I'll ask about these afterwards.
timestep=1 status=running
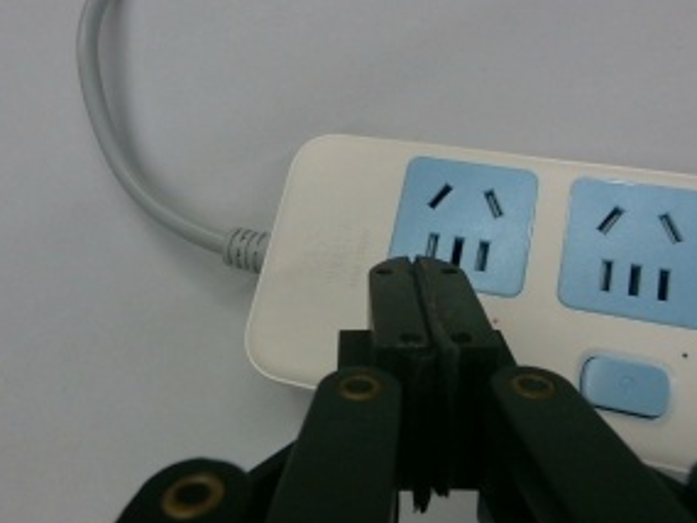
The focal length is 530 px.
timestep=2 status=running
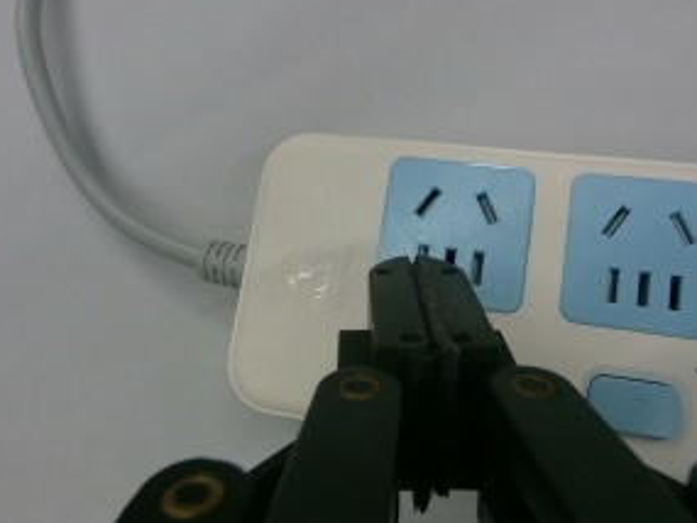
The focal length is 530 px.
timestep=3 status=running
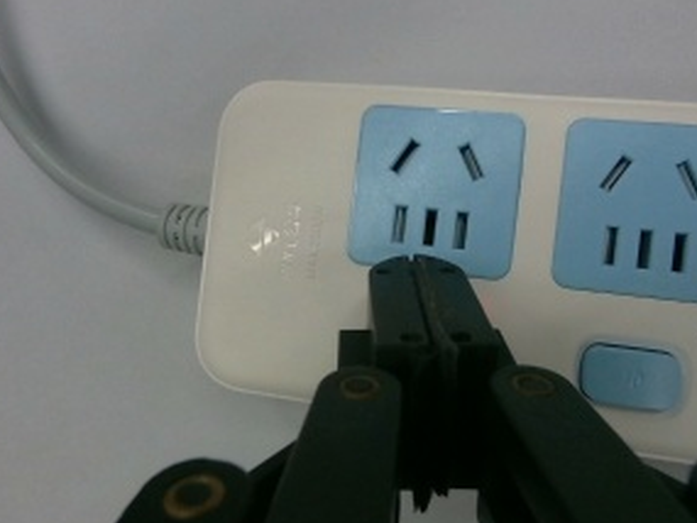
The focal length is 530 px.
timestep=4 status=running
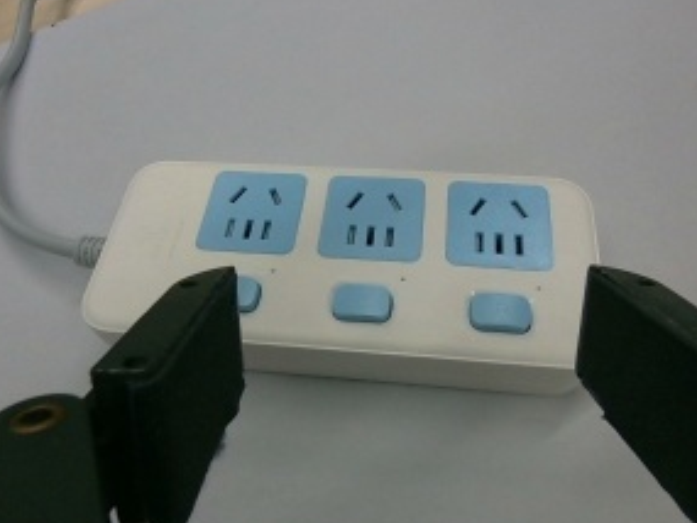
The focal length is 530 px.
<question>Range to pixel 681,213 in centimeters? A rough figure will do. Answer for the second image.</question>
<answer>About 11 centimetres</answer>
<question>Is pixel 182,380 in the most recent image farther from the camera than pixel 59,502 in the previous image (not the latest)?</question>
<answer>No</answer>
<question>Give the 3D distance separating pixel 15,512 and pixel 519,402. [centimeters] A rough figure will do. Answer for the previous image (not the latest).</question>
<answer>About 17 centimetres</answer>
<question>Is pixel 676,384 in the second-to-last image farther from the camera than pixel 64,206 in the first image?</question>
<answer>No</answer>
